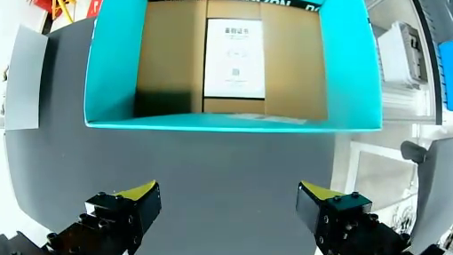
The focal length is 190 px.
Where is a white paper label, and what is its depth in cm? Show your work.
Pixel: (234, 42)
Edge pixels: (205, 57), (263, 59)
Apparent span = sqrt((263 - 205)^2 + (59 - 57)^2) = 58 px
Physical span ≈ 11.2 cm
Distance from the camera = focal length * physical span / apparent span = 190 * 11.2 / 58 = 36.7 cm
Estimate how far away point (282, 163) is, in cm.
35.3
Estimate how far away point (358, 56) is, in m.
0.243
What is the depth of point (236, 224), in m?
0.353
